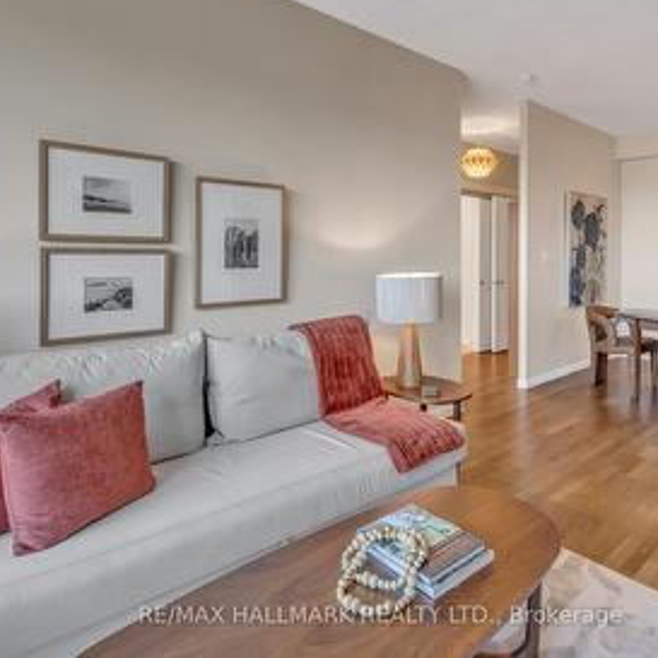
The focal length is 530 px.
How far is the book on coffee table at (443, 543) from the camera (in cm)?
141.6
